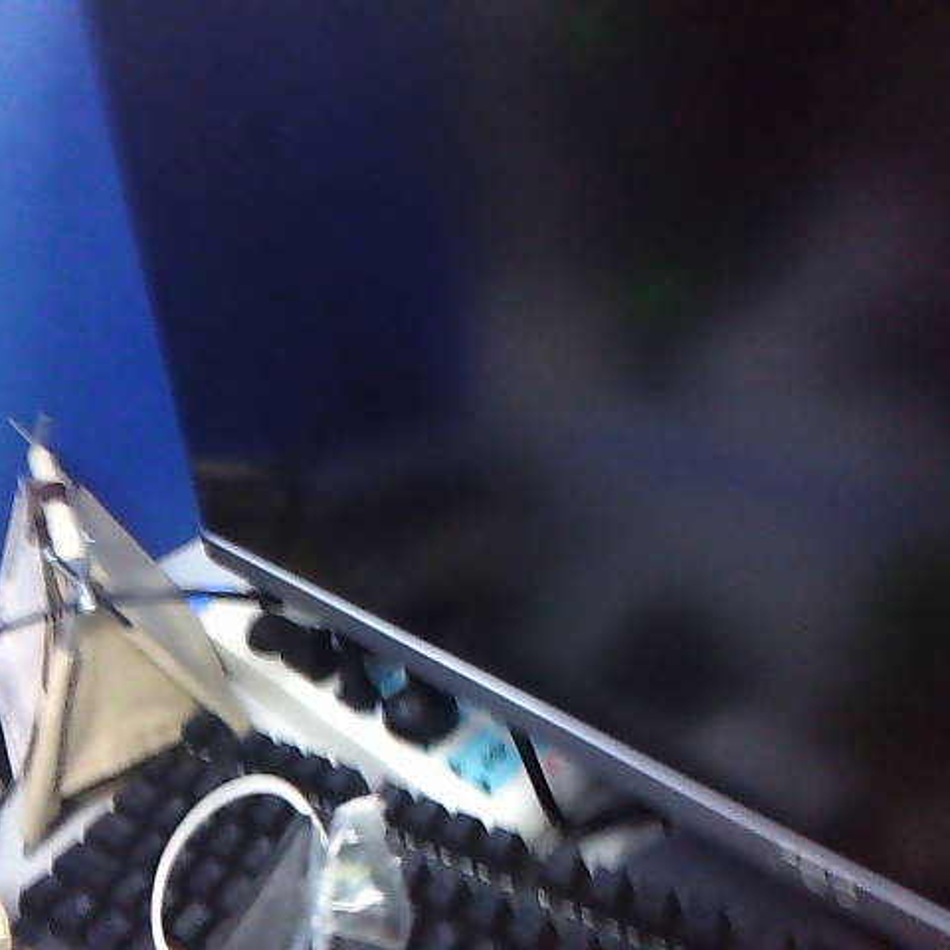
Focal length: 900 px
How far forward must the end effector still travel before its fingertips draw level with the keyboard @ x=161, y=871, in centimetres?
About 16.7cm.

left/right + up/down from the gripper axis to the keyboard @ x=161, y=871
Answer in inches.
Left by 3.8in and down by 9.9in.

